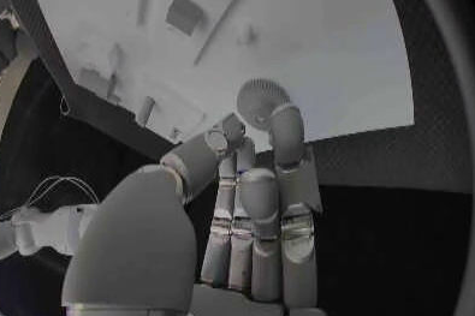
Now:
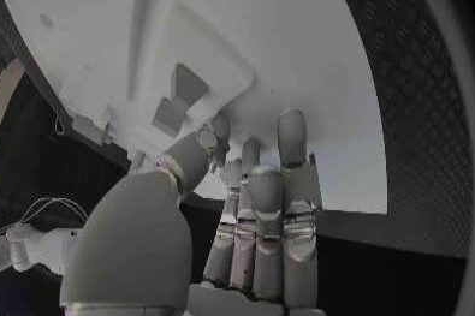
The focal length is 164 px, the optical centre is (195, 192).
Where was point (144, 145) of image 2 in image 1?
[153, 90]
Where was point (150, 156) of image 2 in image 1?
[159, 104]
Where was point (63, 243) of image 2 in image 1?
[69, 221]
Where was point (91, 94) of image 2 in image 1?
[100, 30]
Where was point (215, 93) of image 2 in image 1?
out of view
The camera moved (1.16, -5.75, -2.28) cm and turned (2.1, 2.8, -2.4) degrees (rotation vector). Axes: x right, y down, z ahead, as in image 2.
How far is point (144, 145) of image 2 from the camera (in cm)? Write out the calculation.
Match in image 1: (153, 90)
Lens distortion: too large to triangulate
Depth ≈ 23.0 cm
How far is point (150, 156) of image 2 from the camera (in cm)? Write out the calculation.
Match in image 1: (159, 104)
Lens distortion: too large to triangulate
Depth ≈ 25.3 cm
